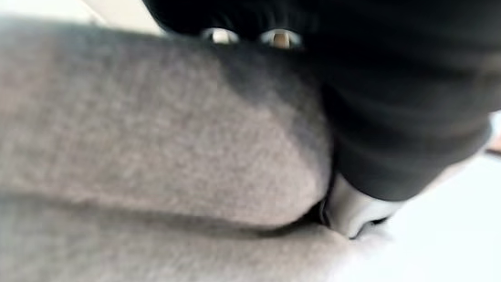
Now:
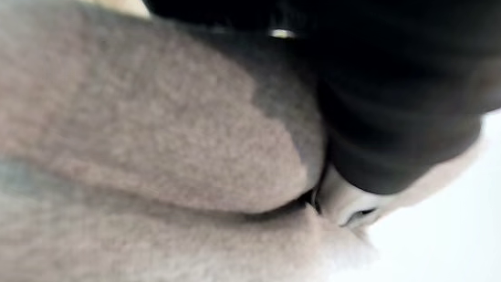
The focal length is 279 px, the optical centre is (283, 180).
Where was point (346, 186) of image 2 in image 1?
moved
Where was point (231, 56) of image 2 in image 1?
moved
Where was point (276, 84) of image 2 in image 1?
moved
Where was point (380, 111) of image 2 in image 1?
on the gripper
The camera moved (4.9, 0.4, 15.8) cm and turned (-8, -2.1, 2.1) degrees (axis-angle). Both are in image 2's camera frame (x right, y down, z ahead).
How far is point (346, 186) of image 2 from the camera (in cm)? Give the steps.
Match in image 1: it moved, so can't triangulate
Estimated depth ≈ 7.1 cm
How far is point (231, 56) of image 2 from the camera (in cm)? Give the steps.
Match in image 1: it moved, so can't triangulate
Estimated depth ≈ 6.0 cm
